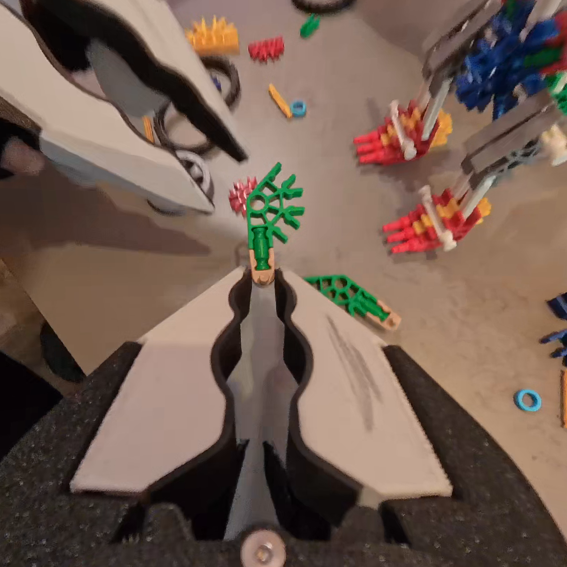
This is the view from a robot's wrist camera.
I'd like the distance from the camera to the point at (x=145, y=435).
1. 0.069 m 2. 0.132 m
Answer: 1
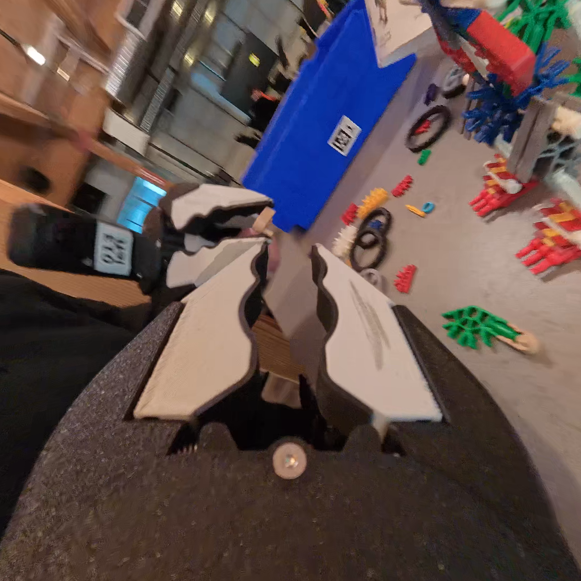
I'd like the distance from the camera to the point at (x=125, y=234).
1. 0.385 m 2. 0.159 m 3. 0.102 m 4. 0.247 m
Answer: 4
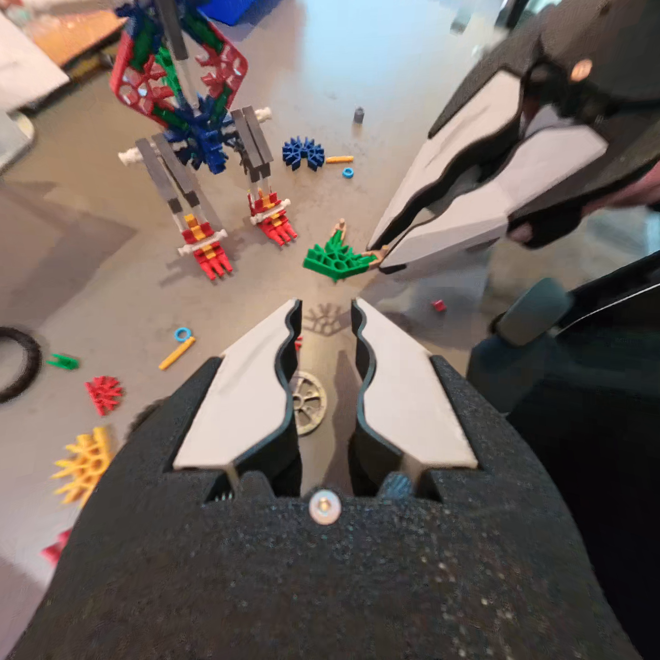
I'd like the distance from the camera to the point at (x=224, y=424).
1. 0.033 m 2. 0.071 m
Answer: 2
